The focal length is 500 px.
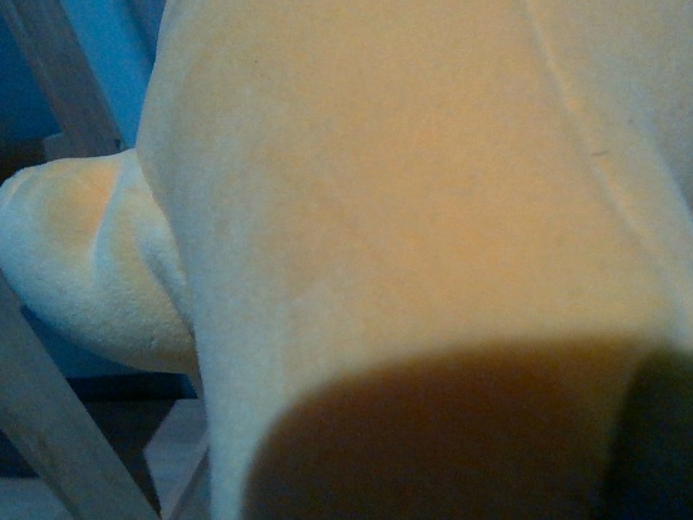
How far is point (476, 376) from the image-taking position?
65 millimetres

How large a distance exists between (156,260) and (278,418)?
36 millimetres

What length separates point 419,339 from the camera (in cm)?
6.7

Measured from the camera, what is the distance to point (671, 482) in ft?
0.21

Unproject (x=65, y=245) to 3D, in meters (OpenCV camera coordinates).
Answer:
(-0.053, -0.003, 0.096)

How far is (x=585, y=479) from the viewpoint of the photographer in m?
0.06

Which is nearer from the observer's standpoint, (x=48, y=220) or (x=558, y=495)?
(x=558, y=495)

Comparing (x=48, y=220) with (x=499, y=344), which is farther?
(x=48, y=220)

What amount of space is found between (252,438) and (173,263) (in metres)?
0.03

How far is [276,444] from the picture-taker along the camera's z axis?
72 mm

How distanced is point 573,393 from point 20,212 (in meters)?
0.10

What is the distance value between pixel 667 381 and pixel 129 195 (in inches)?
3.58

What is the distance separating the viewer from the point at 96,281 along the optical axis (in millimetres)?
94

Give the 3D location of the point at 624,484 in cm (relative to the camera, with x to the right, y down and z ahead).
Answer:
(3.7, 3.0, 6.4)

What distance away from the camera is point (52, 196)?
98 millimetres

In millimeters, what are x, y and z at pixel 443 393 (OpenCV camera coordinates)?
(13, 18, 66)

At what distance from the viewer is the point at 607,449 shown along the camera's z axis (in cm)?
6.4

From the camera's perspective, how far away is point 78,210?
0.10m

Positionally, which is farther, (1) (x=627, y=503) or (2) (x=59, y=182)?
(2) (x=59, y=182)

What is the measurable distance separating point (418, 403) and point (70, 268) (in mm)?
70
